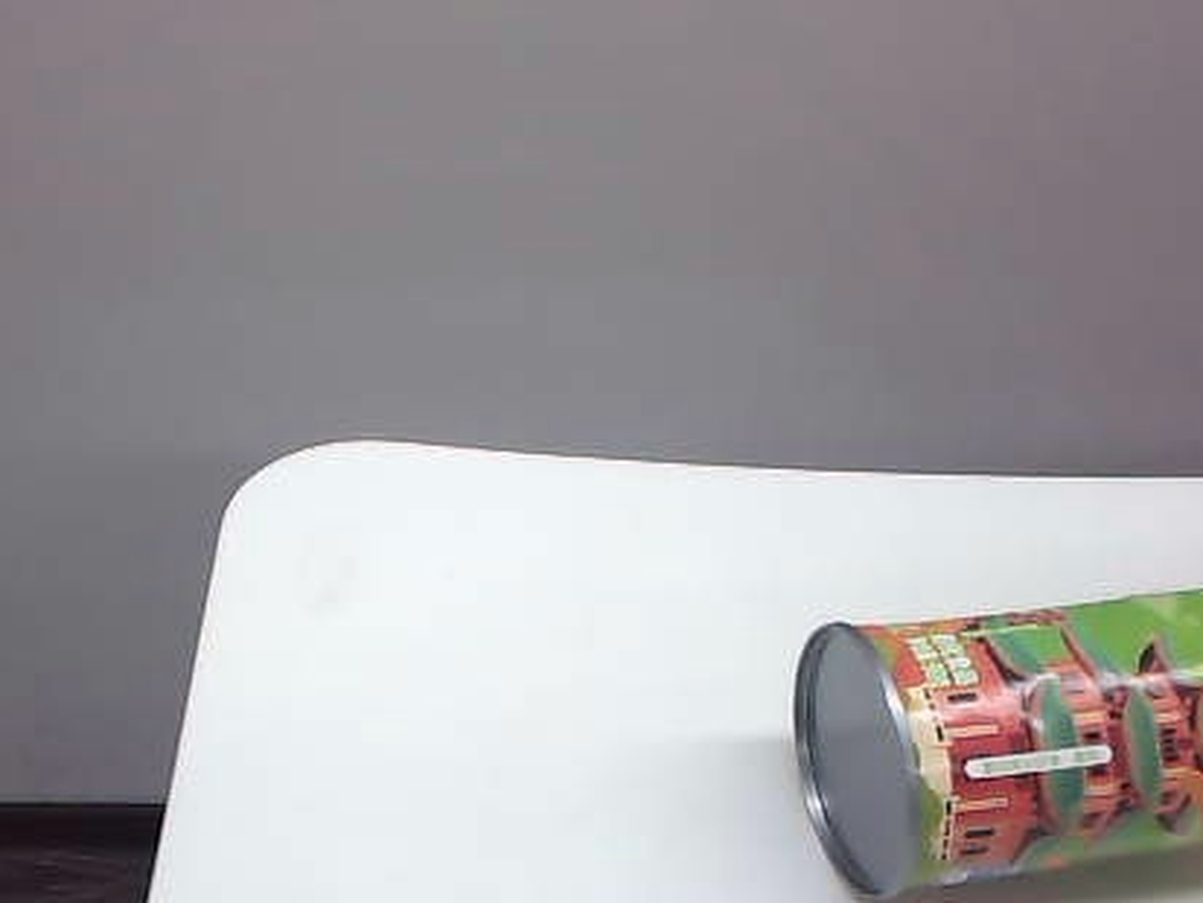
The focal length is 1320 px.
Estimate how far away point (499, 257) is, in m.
0.824
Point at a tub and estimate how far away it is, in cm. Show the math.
Location: (1111, 738)
Edges: (1084, 604), (1111, 858)
Size in pixels = sqrt((1111 - 1084)^2 + (858 - 604)^2) = 255 px
True size: about 6.1 cm
Depth = focal length * true size / size in pixels = 1320 * 6.1 / 255 = 31.6 cm
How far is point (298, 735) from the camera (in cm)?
38.0
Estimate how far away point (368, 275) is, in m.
0.832
